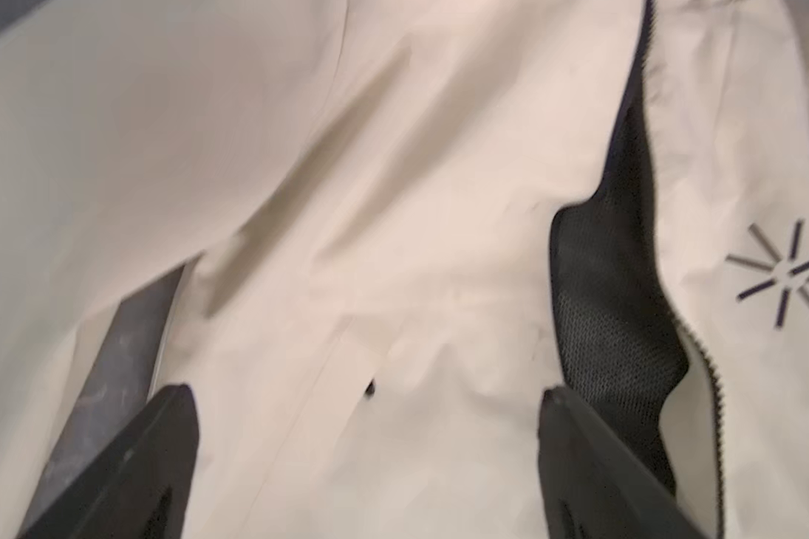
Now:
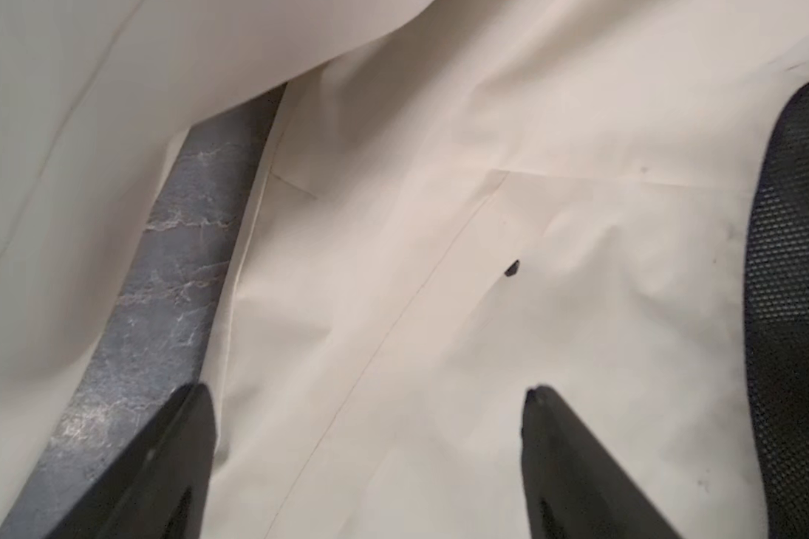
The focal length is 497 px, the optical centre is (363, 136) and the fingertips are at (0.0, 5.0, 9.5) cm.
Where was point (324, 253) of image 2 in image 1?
[212, 397]
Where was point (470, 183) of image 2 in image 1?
[325, 327]
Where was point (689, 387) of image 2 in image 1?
[529, 466]
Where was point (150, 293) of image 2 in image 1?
[83, 456]
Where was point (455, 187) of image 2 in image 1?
[313, 332]
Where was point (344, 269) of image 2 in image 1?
[228, 407]
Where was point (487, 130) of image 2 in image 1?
[329, 285]
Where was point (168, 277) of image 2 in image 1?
[97, 440]
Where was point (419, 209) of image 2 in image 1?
[283, 353]
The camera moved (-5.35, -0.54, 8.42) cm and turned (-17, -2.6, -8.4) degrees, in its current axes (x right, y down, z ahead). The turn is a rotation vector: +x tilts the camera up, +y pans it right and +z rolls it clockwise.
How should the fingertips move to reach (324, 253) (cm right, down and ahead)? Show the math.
In image 1: (212, 397)
Lens distortion: small
Corrected for the turn = (212, 397) rotated by (17, 2.6, 8.4) degrees = (227, 209)
Shift in x = 227 - 324 = -97 px
Pixels from centre = 227 - 363 = -136 px
Depth = (focal length * move right - pixels from centre * move ahead) / shift = (497 * (-5.35) - (-136) * 8.42) / (-97) = (-2658.95 - (-1145.12)) / (-97) = -1513.83 / (-97) = 15.6 cm
Right of the camera: about -1.2 cm
Down from the camera: about 3.4 cm
Offset = (right, down, depth) - fingertips = (-1.2, 3.4, 15.6) - (0.0, 5.0, 9.5) = (-1.2, -1.6, 6.1) cm
Between the fingers? no
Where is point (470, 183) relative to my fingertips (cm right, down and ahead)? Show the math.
In image 1: (325, 327)
Lens distortion: small
Corrected for the turn = (325, 327) rotated by (17, 2.6, 8.4) degrees = (334, 166)
Shift in x = 334 - 470 = -136 px
Pixels from centre = 334 - 363 = -29 px
Depth = (focal length * move right - pixels from centre * move ahead) / shift = (497 * (-5.35) - (-29) * 8.42) / (-136) = (-2658.95 - (-244.18)) / (-136) = -2414.77 / (-136) = 17.8 cm
Right of the camera = (x - centre x) * depth / focal length = (470 - 363) * 17.8 / 497 = 3.8 cm
Down from the camera = (y - centre y) * depth / focal length = (183 - 136) * 17.8 / 497 = 1.7 cm
Offset = (right, down, depth) - fingertips = (3.8, 1.7, 17.8) - (0.0, 5.0, 9.5) = (3.8, -3.3, 8.3) cm
Between the fingers? no
